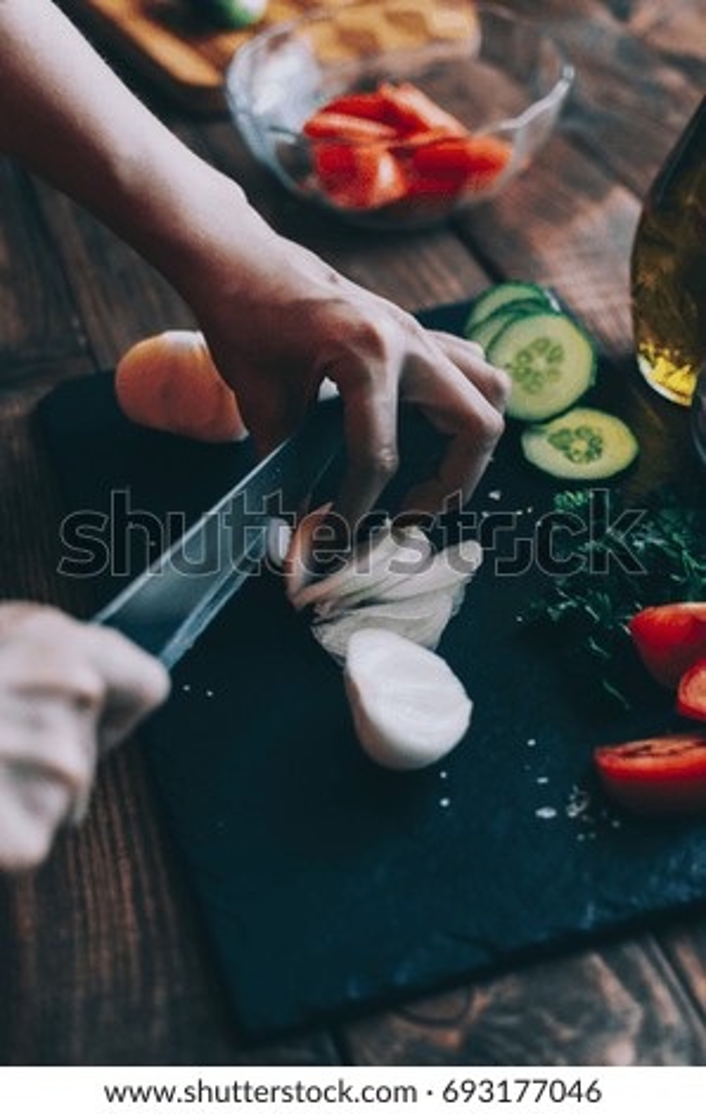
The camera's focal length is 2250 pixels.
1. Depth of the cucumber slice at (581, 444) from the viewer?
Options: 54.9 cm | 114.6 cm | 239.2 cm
114.6 cm
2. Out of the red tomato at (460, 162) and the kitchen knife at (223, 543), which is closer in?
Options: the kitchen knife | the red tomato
the kitchen knife
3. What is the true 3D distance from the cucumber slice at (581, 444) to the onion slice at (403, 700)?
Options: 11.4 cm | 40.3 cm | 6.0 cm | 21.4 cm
21.4 cm
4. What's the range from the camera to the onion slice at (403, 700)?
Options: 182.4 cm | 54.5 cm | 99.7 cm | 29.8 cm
99.7 cm
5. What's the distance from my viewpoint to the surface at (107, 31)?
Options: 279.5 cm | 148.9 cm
148.9 cm
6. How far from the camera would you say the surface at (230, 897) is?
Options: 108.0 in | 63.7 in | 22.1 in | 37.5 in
37.5 in
